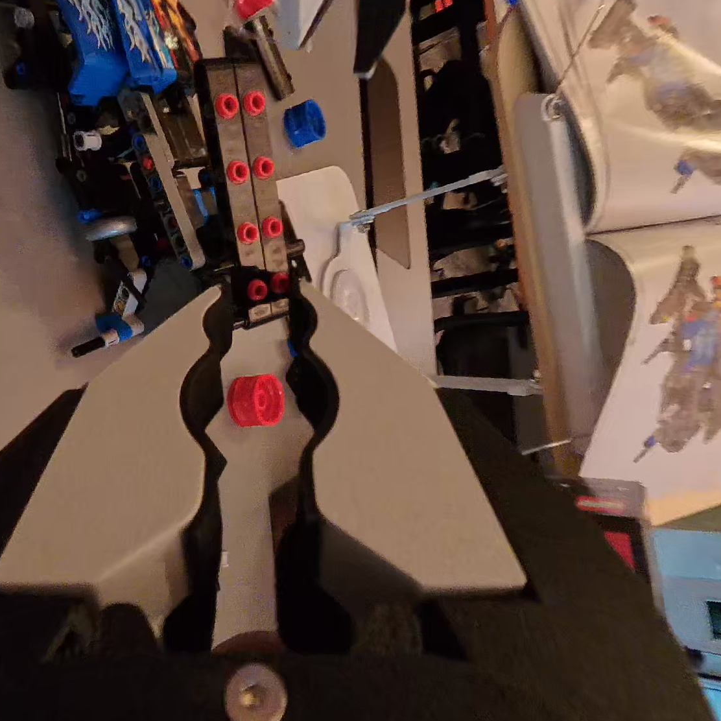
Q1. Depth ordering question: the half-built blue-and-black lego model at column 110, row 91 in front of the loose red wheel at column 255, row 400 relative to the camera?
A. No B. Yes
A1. B

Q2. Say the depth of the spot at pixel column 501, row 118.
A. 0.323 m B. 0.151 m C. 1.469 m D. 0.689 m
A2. A

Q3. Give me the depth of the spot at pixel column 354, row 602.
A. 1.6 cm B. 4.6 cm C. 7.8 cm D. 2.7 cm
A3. C

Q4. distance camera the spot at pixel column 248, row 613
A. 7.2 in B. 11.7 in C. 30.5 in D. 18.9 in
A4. B

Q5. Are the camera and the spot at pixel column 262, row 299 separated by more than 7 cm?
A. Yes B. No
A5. A

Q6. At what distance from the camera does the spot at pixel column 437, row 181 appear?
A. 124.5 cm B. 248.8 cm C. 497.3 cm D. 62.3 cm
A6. B

